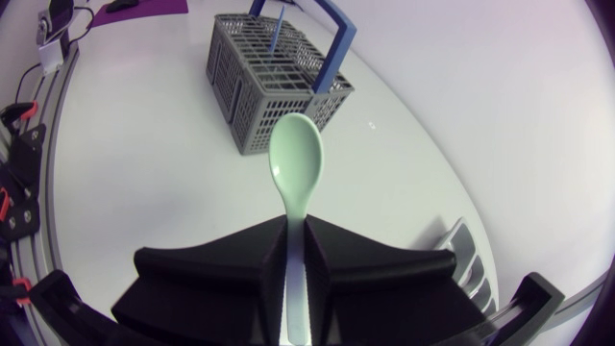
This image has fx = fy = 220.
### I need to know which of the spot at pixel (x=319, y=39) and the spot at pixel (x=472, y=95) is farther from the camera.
The spot at pixel (x=319, y=39).

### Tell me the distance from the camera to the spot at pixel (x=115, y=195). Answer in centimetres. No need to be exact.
Roughly 20 centimeters.

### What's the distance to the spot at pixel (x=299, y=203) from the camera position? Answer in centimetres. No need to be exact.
Roughly 9 centimeters.

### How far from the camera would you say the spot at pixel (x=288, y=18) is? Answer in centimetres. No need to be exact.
Roughly 72 centimeters.

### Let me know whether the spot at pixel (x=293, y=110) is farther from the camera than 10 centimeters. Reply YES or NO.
YES.

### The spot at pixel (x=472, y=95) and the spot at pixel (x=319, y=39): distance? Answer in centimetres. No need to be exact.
Roughly 54 centimeters.

